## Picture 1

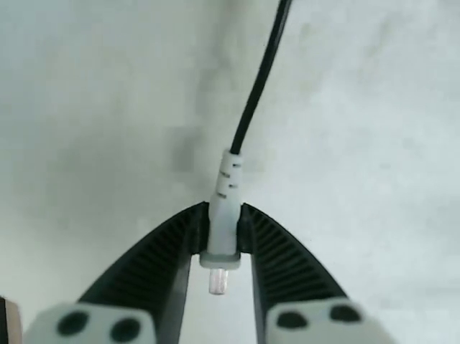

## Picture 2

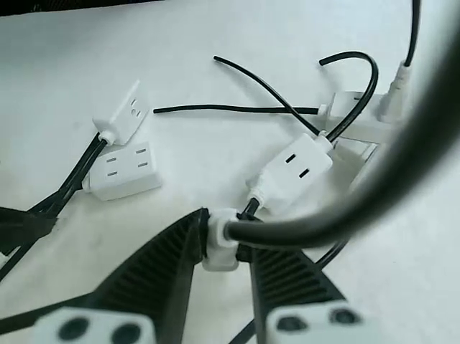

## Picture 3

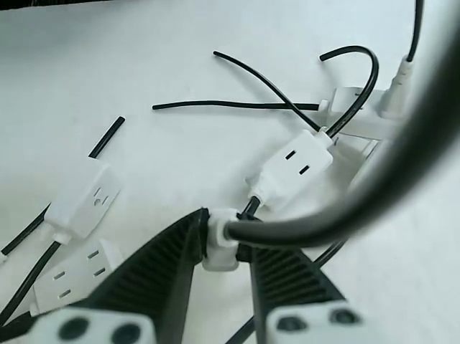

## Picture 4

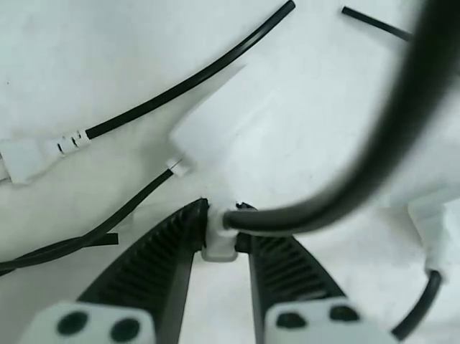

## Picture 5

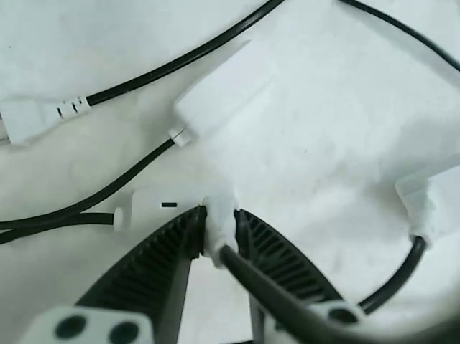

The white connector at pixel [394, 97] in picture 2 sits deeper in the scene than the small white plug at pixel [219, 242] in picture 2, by 69 mm.
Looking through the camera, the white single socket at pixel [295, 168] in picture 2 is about 192 mm away.
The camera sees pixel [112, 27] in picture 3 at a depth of 328 mm.
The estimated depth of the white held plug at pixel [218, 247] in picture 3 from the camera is 123 mm.
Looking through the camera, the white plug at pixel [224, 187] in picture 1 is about 122 mm away.
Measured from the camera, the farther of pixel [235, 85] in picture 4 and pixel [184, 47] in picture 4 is pixel [184, 47] in picture 4.
